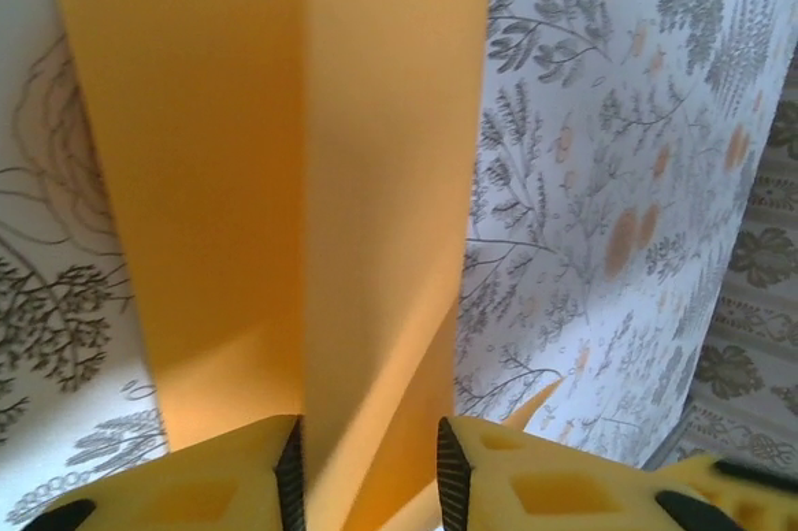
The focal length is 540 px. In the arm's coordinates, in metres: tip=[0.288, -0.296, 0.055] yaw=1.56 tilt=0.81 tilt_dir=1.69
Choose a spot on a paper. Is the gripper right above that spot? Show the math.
Paper: at (285, 126)
Spot straight below the gripper: (256, 363)
Gap right in the picture ~ 0.010 m
Gap up in the picture ~ 0.050 m
Picture right, in the arm's axes = (cos(yaw), sin(yaw)) = (cos(1.56), sin(1.56)) = (0.011, 1.000)
Picture up, in the arm's axes = (-sin(yaw), cos(yaw)) = (-1.000, 0.011)
Move = gap right * picture right + gap up * picture up = 0.010 * (0.011, 1.000) + 0.050 * (-1.000, 0.011) = (-0.050, 0.011) m
Goal = tip + move = (0.288, -0.296) + (-0.050, 0.011) = (0.238, -0.285) m
Distance to move = sqrt((-0.050)**2 + 0.011**2) = 0.051 m
Lined up (within 0.02 m)? 0.051 >= 0.02, so no
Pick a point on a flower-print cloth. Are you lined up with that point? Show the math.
Flower-print cloth: at (641, 30)
Spot straight below the gripper: (256, 363)
Gap right in the picture ~ 0.204 m
Gap up in the picture ~ 0.069 m
Picture right, in the arm's axes = (cos(yaw), sin(yaw)) = (cos(1.56), sin(1.56)) = (0.011, 1.000)
Picture up, in the arm's axes = (-sin(yaw), cos(yaw)) = (-1.000, 0.011)
Move = gap right * picture right + gap up * picture up = 0.204 * (0.011, 1.000) + 0.069 * (-1.000, 0.011) = (-0.067, 0.205) m
Goal = tip + move = (0.288, -0.296) + (-0.067, 0.205) = (0.221, -0.091) m
Distance to move = sqrt((-0.067)**2 + 0.205**2) = 0.216 m
Lined up (within 0.02 m)? 0.216 >= 0.02, so no
